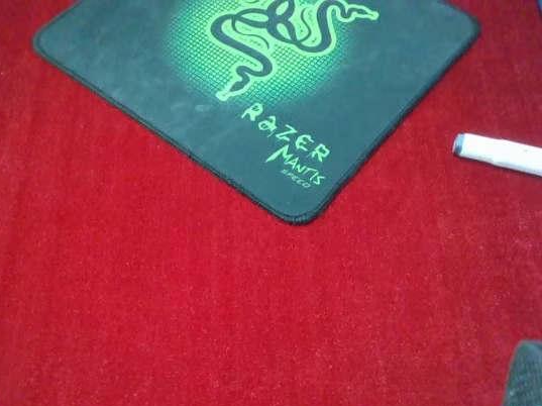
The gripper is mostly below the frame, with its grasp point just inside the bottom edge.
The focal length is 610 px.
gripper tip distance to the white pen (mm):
369
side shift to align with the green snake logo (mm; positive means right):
+19
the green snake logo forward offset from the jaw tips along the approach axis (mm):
417
